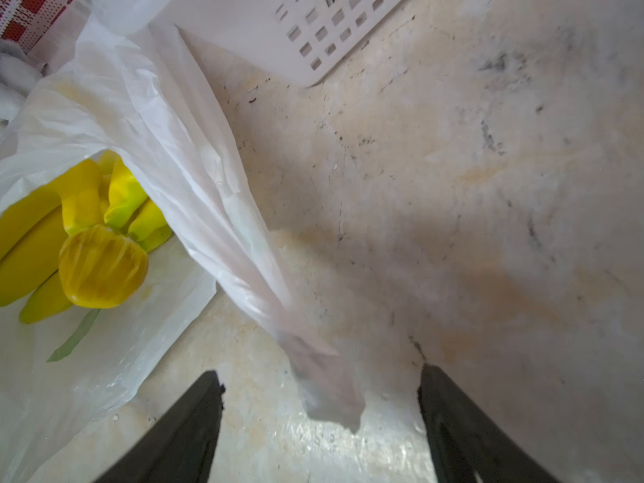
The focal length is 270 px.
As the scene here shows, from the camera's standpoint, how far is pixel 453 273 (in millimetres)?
129

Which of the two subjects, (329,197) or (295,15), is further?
(329,197)

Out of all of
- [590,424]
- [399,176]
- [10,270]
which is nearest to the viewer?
[590,424]

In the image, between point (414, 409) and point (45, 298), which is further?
point (45, 298)

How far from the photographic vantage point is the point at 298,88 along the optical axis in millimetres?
193

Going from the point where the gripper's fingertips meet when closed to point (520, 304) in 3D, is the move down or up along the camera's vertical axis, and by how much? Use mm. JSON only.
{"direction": "up", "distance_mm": 25}

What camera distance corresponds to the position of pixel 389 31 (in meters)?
0.16

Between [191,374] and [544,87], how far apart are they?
0.26 metres

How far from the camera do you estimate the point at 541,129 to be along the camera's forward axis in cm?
12.2

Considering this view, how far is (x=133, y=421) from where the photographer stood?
22.2 cm

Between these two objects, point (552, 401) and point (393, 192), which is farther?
point (393, 192)

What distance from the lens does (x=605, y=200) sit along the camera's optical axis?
0.11m

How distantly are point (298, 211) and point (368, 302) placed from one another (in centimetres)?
7.0

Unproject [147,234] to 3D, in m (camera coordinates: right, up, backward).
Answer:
(-0.117, 0.005, -0.180)

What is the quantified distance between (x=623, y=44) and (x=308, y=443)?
8.91 inches

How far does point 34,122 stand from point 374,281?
0.18 metres

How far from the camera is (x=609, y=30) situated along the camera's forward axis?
11.6cm

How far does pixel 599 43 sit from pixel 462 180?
0.07m

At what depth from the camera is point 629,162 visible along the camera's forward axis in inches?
4.20

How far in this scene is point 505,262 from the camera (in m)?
0.12

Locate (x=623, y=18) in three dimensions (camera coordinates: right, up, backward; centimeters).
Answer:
(12.7, 8.8, -11.4)

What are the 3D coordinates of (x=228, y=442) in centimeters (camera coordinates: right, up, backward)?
(-6.0, -12.0, -17.4)

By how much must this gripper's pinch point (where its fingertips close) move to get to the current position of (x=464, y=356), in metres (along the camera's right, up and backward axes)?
(0.064, 0.002, -0.026)

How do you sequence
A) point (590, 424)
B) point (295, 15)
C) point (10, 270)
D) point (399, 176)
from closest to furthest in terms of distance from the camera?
point (590, 424) → point (295, 15) → point (399, 176) → point (10, 270)

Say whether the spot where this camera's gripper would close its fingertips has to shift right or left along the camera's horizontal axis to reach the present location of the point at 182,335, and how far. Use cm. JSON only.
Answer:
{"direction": "left", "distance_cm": 10.8}

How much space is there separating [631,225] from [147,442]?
0.17 meters

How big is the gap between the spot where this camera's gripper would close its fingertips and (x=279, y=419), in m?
0.08
